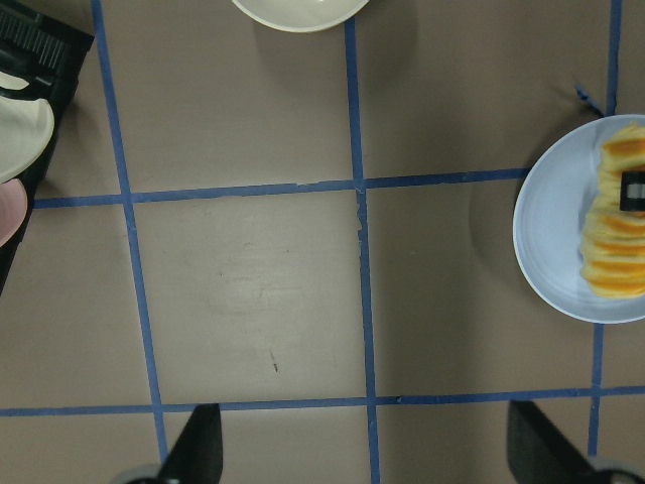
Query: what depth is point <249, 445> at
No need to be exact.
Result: About 538 mm from the camera.
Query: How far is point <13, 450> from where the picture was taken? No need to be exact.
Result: About 553 mm.
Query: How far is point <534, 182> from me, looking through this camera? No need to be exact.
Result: About 451 mm.
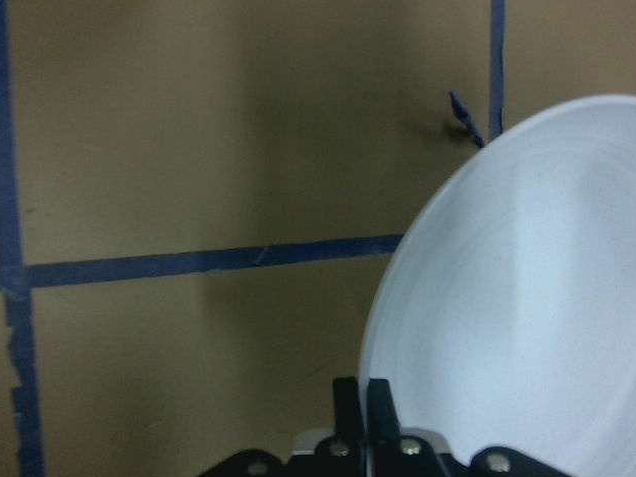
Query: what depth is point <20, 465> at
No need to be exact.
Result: About 196 mm from the camera.
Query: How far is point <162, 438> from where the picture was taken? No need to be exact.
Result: About 214 mm.
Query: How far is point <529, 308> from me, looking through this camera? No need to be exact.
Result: About 200 mm.
